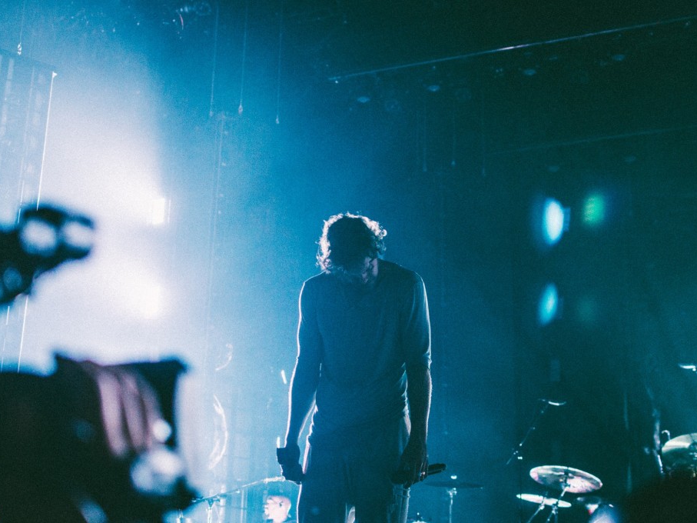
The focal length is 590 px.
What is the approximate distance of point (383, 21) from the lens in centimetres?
532

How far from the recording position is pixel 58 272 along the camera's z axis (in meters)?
3.93

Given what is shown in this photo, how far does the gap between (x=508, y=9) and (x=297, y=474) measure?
4425 mm

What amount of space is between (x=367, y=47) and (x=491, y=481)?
4.95m

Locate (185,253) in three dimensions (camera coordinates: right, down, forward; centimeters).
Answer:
(-173, -9, 629)

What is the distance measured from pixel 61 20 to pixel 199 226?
8.48 ft

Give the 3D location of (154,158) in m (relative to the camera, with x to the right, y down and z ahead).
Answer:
(-1.83, -0.97, 5.59)

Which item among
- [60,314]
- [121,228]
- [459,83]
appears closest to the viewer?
[60,314]

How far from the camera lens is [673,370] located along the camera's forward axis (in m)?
6.92

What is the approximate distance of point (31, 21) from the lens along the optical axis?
4.05 metres

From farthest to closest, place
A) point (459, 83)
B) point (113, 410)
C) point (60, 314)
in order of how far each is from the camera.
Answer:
point (459, 83) > point (60, 314) > point (113, 410)

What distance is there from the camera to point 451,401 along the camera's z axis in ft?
23.1

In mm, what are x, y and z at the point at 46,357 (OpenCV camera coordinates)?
(-1976, 626, 3870)

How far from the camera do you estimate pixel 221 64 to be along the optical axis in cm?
577

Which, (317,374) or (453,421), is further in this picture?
(453,421)

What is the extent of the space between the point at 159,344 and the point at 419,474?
4.23m

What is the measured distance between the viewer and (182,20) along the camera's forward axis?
5.25 meters

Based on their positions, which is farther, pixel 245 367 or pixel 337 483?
pixel 245 367

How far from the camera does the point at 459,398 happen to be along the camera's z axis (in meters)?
7.03

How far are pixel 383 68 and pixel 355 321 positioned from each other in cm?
395

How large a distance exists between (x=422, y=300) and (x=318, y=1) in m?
3.90

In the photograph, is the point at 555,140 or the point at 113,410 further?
the point at 555,140

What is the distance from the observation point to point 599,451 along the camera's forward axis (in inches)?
275
